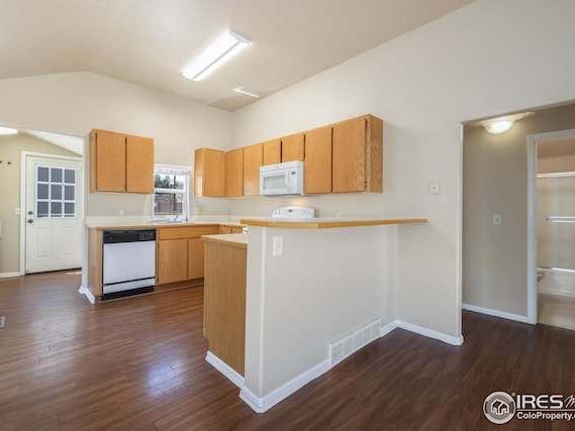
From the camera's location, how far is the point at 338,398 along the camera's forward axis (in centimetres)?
175

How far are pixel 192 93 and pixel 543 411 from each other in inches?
207

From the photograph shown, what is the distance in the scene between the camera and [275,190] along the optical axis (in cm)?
387

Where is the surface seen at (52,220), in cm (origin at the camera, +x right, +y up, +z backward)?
(-431, -9, -504)

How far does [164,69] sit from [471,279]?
187 inches

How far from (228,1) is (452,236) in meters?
2.86

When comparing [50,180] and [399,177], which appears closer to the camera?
[399,177]

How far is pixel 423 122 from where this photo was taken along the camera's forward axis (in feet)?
9.04

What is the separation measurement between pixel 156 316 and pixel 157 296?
81 cm

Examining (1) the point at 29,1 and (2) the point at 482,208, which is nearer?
(1) the point at 29,1

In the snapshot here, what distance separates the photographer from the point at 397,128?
2.95 metres

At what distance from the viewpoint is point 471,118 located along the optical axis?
8.07ft

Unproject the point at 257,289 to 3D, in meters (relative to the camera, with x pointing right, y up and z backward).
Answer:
(-0.18, -0.43, -1.64)

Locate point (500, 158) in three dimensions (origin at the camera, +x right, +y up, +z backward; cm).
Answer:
(243, 65, -321)

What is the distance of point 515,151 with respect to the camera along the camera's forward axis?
310 centimetres

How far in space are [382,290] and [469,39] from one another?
94.9 inches

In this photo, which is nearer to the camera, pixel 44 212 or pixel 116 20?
pixel 116 20

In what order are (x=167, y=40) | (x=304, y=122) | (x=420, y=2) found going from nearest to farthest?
(x=420, y=2)
(x=167, y=40)
(x=304, y=122)

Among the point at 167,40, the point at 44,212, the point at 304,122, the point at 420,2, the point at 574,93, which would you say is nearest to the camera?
the point at 574,93

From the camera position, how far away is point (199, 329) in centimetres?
270

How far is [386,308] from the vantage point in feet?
9.25

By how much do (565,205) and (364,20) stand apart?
3.94 m

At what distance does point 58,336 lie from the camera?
8.14 feet
